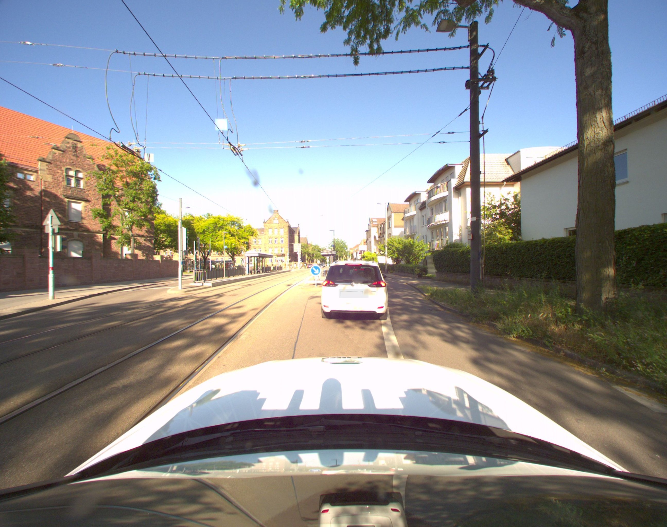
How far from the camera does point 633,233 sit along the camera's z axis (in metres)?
6.56

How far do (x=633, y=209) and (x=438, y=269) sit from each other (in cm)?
991

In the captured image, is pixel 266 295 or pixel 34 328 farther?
pixel 266 295

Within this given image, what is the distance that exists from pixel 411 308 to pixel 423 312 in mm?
693

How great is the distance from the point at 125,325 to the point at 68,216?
36425mm

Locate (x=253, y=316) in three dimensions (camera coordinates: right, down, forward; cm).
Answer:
(-256, 161, 752)

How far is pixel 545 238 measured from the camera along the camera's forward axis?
9.71 m

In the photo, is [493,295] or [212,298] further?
[212,298]

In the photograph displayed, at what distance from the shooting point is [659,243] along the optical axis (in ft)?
20.0

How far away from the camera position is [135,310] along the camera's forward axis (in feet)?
29.2

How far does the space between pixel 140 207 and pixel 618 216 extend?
164 feet

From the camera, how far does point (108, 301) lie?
11454mm

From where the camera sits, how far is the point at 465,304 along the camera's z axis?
7699 mm

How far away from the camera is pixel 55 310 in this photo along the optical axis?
9.23 m

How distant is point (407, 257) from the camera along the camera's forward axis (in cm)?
2886

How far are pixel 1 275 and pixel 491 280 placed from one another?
2662 centimetres

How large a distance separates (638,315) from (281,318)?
7.10m

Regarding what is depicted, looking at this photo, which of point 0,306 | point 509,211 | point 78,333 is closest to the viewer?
point 78,333

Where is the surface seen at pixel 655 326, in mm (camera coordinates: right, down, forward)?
(4428, 889, 3483)

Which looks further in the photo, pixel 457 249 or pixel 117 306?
pixel 457 249

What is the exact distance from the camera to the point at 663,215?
983 cm

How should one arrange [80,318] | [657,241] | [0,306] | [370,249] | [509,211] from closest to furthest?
[657,241]
[80,318]
[0,306]
[509,211]
[370,249]

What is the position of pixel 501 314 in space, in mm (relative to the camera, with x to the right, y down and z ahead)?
(3484, 1116, 5336)
